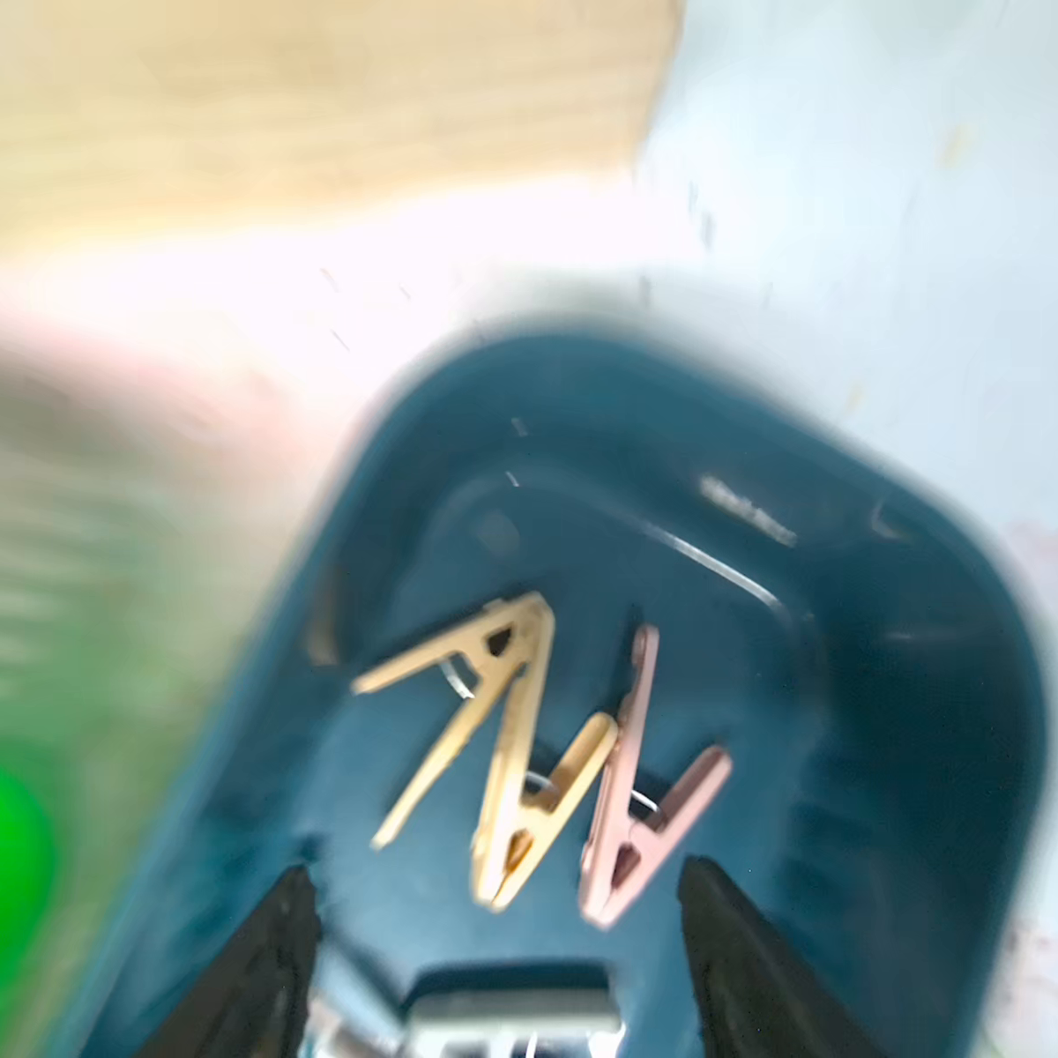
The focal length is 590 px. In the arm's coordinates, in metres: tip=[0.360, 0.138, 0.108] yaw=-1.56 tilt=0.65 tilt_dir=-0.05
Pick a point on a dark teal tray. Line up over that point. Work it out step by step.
Dark teal tray: at (578, 472)
Where the gripper would land: (475, 783)
Gap right in the picture ≈ 0.032 m
Gap up in the picture ≈ 0.089 m
Picture right, in the arm's axes = (cos(yaw), sin(yaw)) = (cos(-1.56), sin(-1.56)) = (0.011, -1.000)
Picture up, in the arm's axes = (-sin(yaw), cos(yaw)) = (1.000, 0.011)
Move = gap right * picture right + gap up * picture up = 0.032 * (0.011, -1.000) + 0.089 * (1.000, 0.011) = (0.089, -0.031) m
New position = tip + move = (0.360, 0.138) + (0.089, -0.031) = (0.449, 0.107) m
Distance to move = sqrt(0.089^2 + (-0.031)^2) = 0.094 m
Lined up before the move (within 0.02 m)? 0.094 >= 0.02, so no
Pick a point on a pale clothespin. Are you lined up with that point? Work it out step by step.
Pale clothespin: at (626, 850)
Where the gripper would land: (475, 783)
Gap right in the picture ≈ 0.045 m
Gap up in the picture ≈ -0.017 m
Picture right, in the arm's axes = (cos(yaw), sin(yaw)) = (cos(-1.56), sin(-1.56)) = (0.011, -1.000)
Picture up, in the arm's axes = (-sin(yaw), cos(yaw)) = (1.000, 0.011)
Move = gap right * picture right + gap up * picture up = 0.045 * (0.011, -1.000) + (-0.017) * (1.000, 0.011) = (-0.017, -0.045) m
New position = tip + move = (0.360, 0.138) + (-0.017, -0.045) = (0.343, 0.093) m
Distance to move = sqrt((-0.017)^2 + (-0.045)^2) = 0.048 m
Lined up (within 0.02 m)? 0.048 >= 0.02, so no
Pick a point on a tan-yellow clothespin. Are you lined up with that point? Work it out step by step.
Tan-yellow clothespin: at (502, 641)
Where the gripper would land: (475, 783)
Gap right in the picture ≈ 0.008 m
Gap up in the picture ≈ 0.039 m
Picture right, in the arm's axes = (cos(yaw), sin(yaw)) = (cos(-1.56), sin(-1.56)) = (0.011, -1.000)
Picture up, in the arm's axes = (-sin(yaw), cos(yaw)) = (1.000, 0.011)
Move = gap right * picture right + gap up * picture up = 0.008 * (0.011, -1.000) + 0.039 * (1.000, 0.011) = (0.039, -0.008) m
New position = tip + move = (0.360, 0.138) + (0.039, -0.008) = (0.399, 0.130) m
Distance to move = sqrt(0.039^2 + (-0.008)^2) = 0.040 m
Lined up (within 0.02 m)? 0.040 >= 0.02, so no
